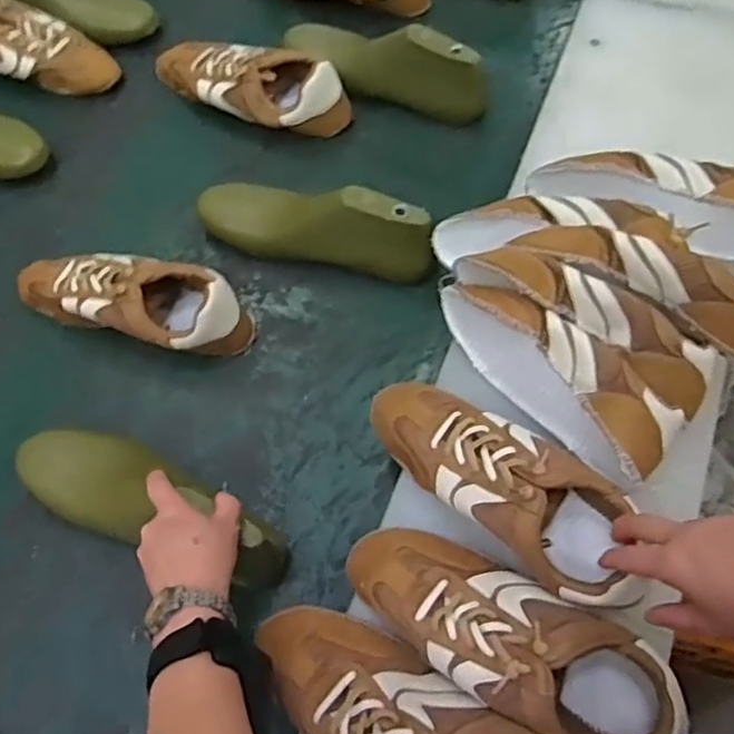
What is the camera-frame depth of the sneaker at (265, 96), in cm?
87.6
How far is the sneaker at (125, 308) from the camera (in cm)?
74.3
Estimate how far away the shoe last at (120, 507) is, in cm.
63.0
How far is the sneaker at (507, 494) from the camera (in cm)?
57.0
